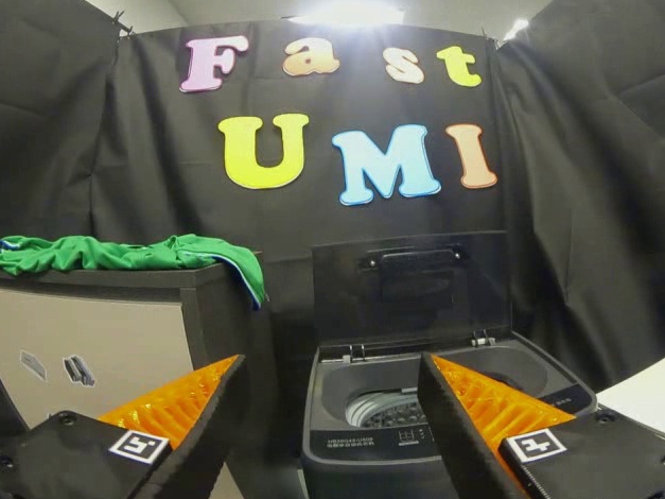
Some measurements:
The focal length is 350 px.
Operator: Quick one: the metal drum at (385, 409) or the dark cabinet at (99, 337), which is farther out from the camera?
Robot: the metal drum
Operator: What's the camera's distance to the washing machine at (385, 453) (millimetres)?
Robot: 306 mm
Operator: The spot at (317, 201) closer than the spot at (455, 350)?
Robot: no
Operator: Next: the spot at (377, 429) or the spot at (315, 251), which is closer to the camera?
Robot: the spot at (377, 429)
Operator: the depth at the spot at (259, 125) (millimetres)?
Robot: 1156 mm
